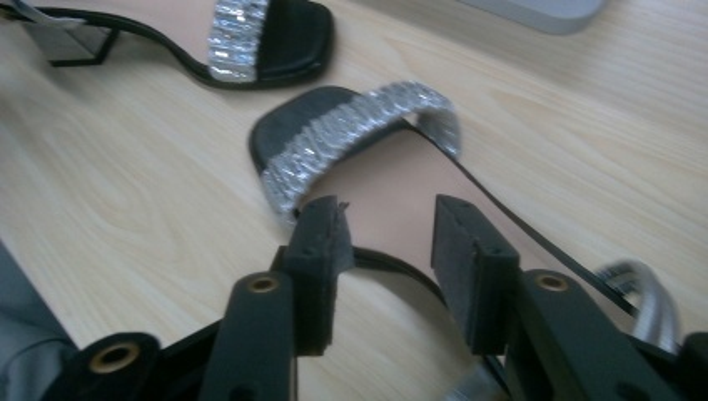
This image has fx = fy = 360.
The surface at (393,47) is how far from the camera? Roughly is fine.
25 centimeters
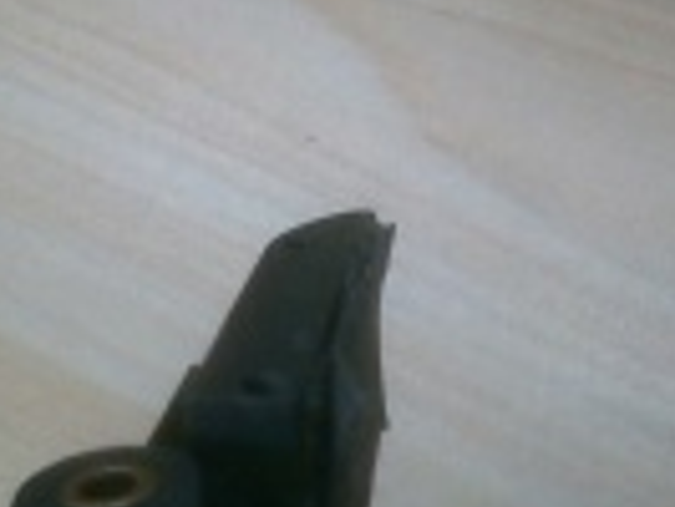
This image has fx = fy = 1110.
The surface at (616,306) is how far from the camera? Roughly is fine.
15 centimeters
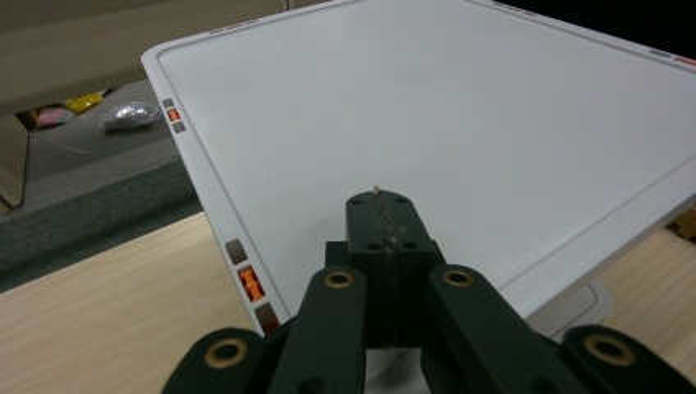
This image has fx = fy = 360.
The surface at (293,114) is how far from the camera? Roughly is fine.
17 centimeters
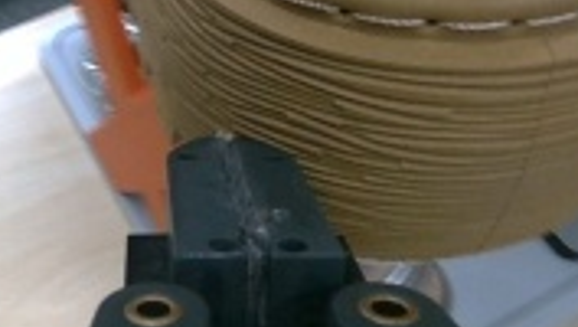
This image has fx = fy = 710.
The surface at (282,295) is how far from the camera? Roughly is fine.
9 centimeters
